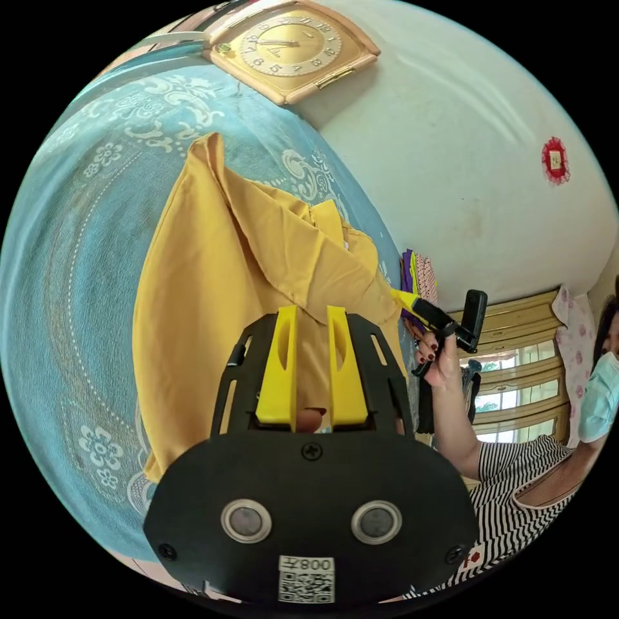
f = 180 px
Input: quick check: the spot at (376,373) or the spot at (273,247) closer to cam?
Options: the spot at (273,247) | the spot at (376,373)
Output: the spot at (376,373)
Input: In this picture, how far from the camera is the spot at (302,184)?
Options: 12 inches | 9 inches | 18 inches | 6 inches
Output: 12 inches
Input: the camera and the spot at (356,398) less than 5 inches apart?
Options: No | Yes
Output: Yes
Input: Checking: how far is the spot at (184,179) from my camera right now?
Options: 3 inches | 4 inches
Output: 4 inches
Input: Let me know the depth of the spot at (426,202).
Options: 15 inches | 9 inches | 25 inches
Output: 25 inches
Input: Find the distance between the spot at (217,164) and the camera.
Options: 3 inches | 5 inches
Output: 5 inches
